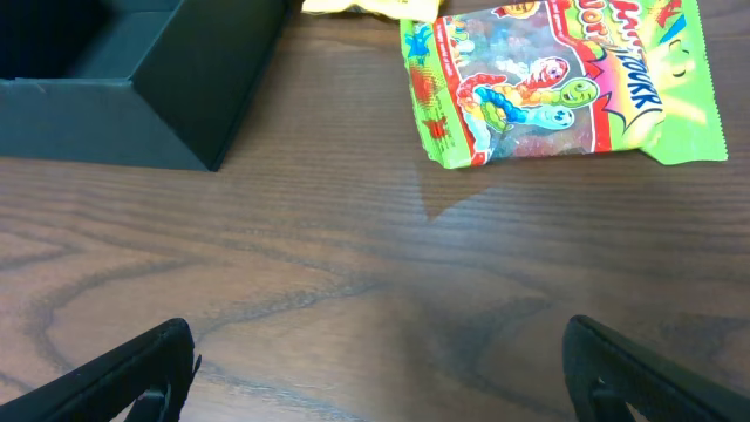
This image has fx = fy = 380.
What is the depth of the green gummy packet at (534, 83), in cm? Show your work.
True size: about 16.5 cm
Edges: (409, 85), (710, 81)
Size in the image = sqrt((710 - 409)^2 + (85 - 81)^2) = 301 px
Distance from the camera = focal length * true size / size in the image = 380 * 16.5 / 301 = 20.8 cm
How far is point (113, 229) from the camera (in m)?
0.241
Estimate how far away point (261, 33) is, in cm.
29.9
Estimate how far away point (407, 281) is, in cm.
19.4
